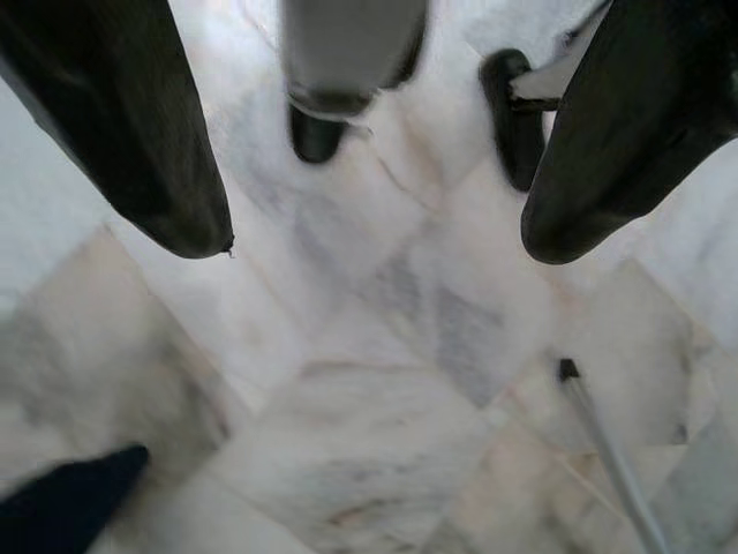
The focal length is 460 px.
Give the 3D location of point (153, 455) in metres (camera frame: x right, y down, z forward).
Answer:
(-0.289, 0.231, 0.619)

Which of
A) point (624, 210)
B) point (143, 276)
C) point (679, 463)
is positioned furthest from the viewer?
point (679, 463)

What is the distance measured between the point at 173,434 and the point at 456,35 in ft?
2.12

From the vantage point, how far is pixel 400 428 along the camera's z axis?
0.66 meters

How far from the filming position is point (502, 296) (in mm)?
665

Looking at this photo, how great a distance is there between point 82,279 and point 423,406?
0.48 meters

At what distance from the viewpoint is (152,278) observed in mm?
591

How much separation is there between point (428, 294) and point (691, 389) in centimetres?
47.4

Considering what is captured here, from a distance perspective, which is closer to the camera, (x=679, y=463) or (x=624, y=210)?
(x=624, y=210)

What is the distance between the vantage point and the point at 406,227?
632mm

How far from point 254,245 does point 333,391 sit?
0.742ft

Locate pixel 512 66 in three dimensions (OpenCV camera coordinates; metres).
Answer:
(0.178, -0.270, 0.581)

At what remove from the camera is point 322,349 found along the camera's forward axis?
2.081 feet

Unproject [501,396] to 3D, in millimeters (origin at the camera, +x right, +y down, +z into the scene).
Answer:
(192, 167, 683)

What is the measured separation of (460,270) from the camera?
651 mm

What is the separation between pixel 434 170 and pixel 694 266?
440 mm

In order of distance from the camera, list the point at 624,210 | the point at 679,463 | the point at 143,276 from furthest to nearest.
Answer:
the point at 679,463
the point at 143,276
the point at 624,210

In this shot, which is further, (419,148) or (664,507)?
(664,507)

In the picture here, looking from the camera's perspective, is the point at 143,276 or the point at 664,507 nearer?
the point at 143,276

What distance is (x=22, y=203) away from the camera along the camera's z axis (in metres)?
0.56

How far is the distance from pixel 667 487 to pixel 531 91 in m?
0.69

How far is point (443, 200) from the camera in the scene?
0.64m

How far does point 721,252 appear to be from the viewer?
719 millimetres
